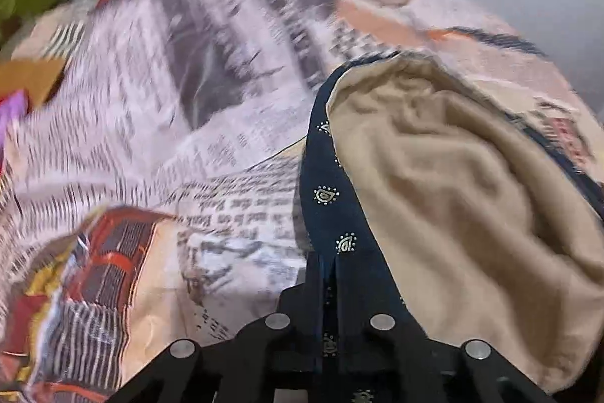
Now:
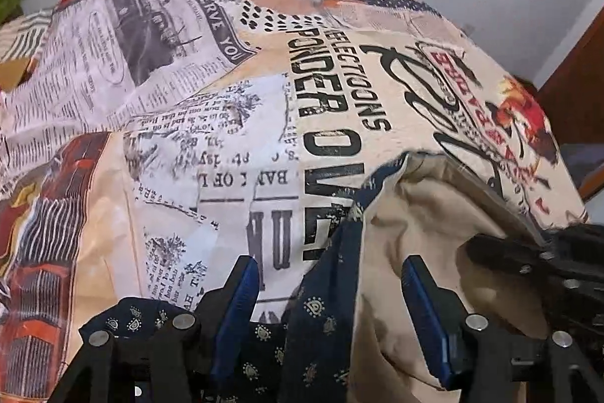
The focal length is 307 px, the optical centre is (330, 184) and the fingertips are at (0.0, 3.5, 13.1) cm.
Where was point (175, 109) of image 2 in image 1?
[249, 189]
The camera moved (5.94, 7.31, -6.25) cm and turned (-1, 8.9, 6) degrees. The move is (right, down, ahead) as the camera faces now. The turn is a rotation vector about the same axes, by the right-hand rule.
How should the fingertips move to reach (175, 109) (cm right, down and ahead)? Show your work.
Match in image 1: (249, 189)
Lens distortion: too large to triangulate
Estimated depth ≈ 24.5 cm
Right of the camera ≈ -14.0 cm
Down from the camera ≈ -6.7 cm
Offset = (right, down, depth) - fingertips = (-14.0, -6.7, 24.5) - (0.0, 3.5, 13.1) = (-14.0, -10.2, 11.4) cm
Would the fingertips close on that exact spot? no
